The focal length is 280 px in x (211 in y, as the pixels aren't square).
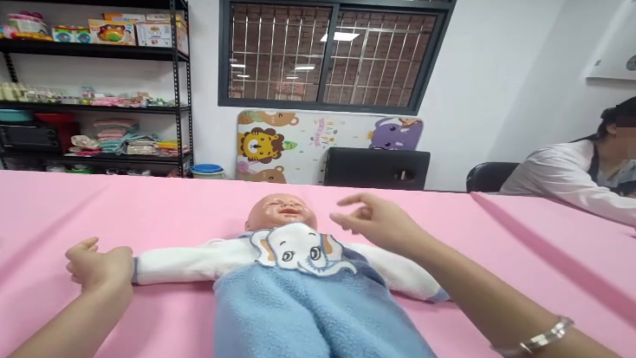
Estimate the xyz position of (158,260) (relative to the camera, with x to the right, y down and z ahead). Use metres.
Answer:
(-0.207, 0.141, 0.323)

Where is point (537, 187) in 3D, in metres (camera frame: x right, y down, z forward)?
(0.766, 0.042, 1.195)

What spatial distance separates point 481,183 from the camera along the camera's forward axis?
148.4 centimetres

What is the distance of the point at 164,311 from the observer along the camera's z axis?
29.2 cm

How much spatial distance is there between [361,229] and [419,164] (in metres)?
2.672

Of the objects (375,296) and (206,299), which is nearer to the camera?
(375,296)

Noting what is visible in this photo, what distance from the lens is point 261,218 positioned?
0.411 meters

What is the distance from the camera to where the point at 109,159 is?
2042 millimetres

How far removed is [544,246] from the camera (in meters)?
0.627

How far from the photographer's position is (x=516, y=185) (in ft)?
4.316

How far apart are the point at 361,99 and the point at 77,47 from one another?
2.416m

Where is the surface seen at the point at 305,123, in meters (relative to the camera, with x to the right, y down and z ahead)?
(-0.122, -0.627, 2.391)

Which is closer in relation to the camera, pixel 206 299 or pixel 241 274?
pixel 241 274

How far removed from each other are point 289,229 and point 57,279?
330 millimetres

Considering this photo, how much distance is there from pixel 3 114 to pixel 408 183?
11.578ft

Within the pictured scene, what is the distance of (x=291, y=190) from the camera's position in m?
0.759

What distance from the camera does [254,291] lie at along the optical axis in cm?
26.7

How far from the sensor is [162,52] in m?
1.624

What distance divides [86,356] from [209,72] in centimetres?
231.7

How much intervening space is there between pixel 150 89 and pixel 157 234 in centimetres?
215.4
